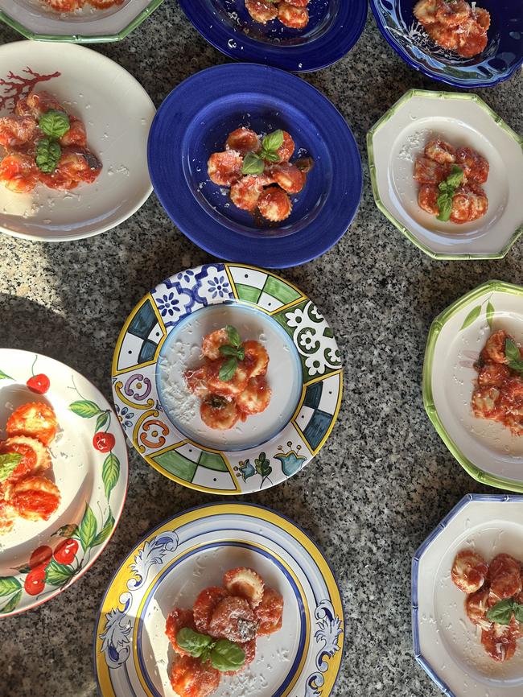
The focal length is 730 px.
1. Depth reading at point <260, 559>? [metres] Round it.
~0.84 m.
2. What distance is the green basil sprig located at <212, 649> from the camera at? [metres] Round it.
~0.79 m.
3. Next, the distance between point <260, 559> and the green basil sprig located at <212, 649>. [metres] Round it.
~0.11 m.
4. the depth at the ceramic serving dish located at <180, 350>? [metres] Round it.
~0.85 m.
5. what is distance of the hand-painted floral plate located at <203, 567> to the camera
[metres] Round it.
~0.83 m.
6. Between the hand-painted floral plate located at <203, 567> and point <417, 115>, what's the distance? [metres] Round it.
~0.61 m.
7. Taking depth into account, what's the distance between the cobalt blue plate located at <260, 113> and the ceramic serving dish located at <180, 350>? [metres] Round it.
~0.31 m.
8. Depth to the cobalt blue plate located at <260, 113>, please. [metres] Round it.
~0.89 m.
